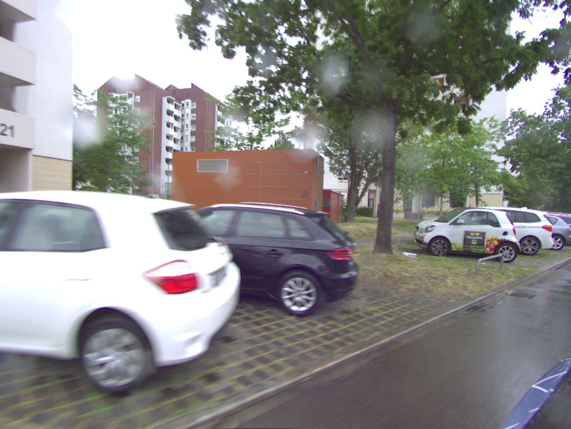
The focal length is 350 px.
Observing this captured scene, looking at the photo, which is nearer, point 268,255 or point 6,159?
point 268,255

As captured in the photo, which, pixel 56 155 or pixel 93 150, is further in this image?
pixel 93 150

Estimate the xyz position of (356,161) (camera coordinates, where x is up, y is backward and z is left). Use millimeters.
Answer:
(2571, -17955, -3508)

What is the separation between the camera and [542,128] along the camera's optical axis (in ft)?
90.3

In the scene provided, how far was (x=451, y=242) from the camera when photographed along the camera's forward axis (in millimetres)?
11370

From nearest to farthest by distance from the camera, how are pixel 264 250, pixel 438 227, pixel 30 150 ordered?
pixel 264 250 < pixel 438 227 < pixel 30 150

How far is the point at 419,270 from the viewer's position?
7.59m

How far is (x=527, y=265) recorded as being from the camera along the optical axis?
1033 centimetres

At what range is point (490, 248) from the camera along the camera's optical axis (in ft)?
36.7

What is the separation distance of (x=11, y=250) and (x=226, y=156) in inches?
588

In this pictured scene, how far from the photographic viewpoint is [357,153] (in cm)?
1951

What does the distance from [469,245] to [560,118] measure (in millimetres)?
21545

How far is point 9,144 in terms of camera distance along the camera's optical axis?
43.6 ft

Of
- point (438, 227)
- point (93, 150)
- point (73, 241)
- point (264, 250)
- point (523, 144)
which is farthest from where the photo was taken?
point (523, 144)

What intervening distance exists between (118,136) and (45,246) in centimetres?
2498

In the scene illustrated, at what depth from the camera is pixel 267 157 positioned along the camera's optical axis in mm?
16859

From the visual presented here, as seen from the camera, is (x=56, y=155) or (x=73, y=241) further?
(x=56, y=155)

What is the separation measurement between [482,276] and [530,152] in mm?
22982

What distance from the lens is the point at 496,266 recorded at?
9498 mm

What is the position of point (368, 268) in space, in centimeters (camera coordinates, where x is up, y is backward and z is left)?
(-109, -764, -173)

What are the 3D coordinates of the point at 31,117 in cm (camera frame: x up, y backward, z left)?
(394, -1412, 1070)

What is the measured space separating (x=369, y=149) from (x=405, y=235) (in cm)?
446

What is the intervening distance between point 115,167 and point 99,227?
26.1m
